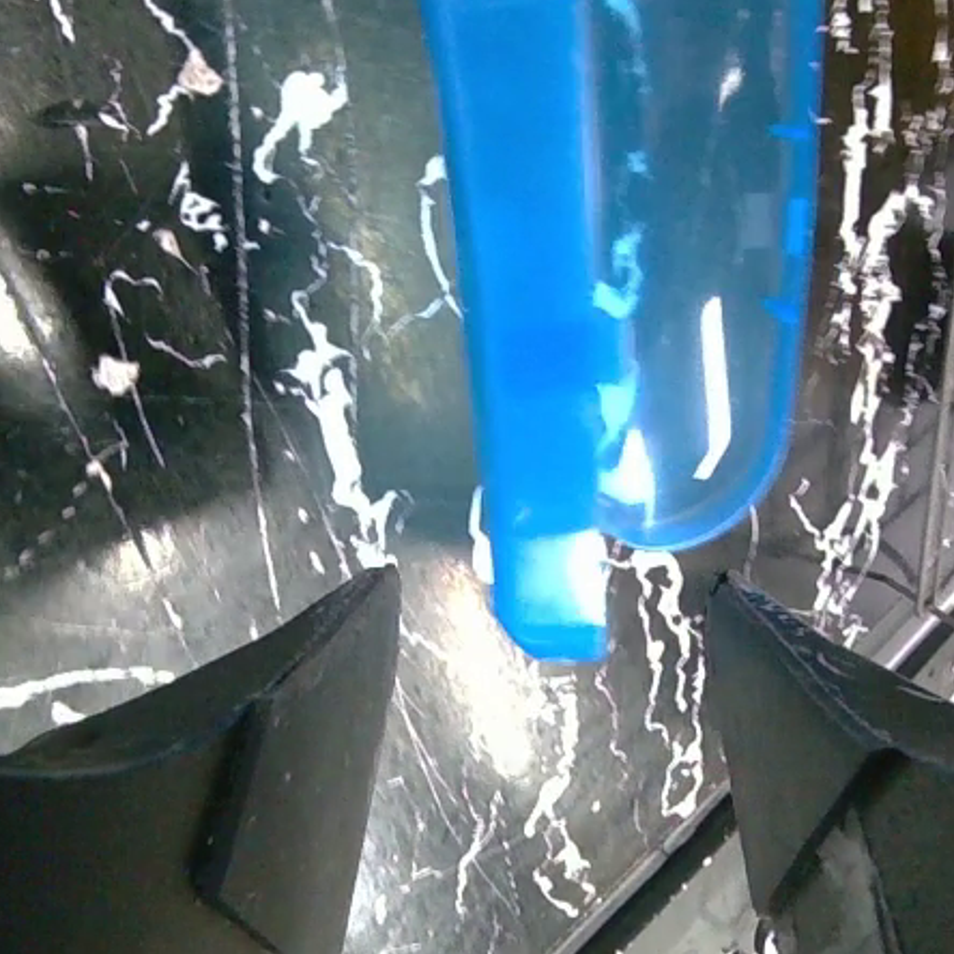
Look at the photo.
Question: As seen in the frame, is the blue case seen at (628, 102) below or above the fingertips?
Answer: above

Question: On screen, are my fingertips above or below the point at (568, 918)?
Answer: above

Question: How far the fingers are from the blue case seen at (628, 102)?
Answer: approx. 116 millimeters

